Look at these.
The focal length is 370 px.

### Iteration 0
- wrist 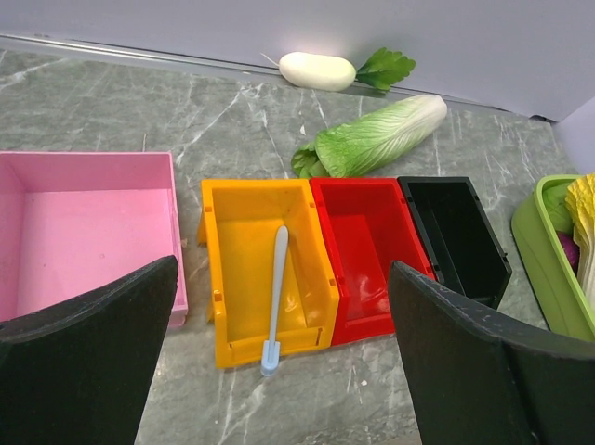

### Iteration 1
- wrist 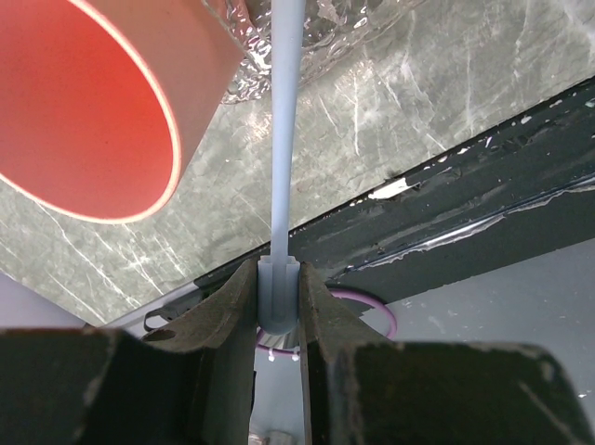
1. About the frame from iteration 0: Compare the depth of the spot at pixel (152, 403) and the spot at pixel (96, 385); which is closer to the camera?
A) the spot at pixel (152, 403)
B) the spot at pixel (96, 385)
B) the spot at pixel (96, 385)
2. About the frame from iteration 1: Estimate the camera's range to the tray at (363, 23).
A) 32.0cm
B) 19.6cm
B) 19.6cm
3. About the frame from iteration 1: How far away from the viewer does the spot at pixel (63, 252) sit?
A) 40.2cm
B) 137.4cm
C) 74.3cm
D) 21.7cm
A) 40.2cm
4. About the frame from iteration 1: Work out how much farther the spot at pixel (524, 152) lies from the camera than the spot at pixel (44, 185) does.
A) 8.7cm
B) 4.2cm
A) 8.7cm
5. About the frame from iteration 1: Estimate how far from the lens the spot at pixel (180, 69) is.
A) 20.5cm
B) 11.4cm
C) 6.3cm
B) 11.4cm
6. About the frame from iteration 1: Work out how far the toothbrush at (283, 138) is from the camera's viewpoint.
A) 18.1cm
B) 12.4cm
B) 12.4cm
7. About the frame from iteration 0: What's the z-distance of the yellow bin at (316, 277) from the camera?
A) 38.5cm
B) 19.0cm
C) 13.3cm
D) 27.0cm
A) 38.5cm
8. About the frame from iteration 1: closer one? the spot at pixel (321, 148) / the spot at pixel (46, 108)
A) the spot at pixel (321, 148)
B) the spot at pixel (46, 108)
B) the spot at pixel (46, 108)
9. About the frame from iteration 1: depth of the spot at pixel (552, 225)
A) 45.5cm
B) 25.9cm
B) 25.9cm
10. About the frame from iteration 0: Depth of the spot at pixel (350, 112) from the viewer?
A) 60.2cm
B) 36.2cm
A) 60.2cm
